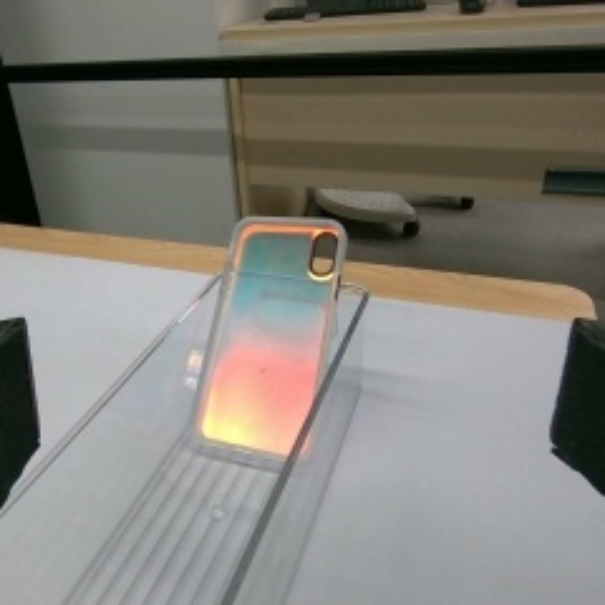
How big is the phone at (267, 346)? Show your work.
Actual size ≈ 14.3 cm
Edge pixels: (244, 447), (297, 219)
Apparent size = √((297 − 244)² + (447 − 219)²) = 234 px
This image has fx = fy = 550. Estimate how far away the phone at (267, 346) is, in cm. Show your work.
Depth = focal length × actual size ÷ apparent size = 550 × 14.3 ÷ 234 = 33.6 cm
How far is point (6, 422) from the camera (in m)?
0.082
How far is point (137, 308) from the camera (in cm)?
46.9
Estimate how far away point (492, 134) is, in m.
1.285
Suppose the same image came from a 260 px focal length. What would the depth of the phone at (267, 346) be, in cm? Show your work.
Depth = focal length × actual size ÷ apparent size = 260 × 14.3 ÷ 234 = 15.9 cm
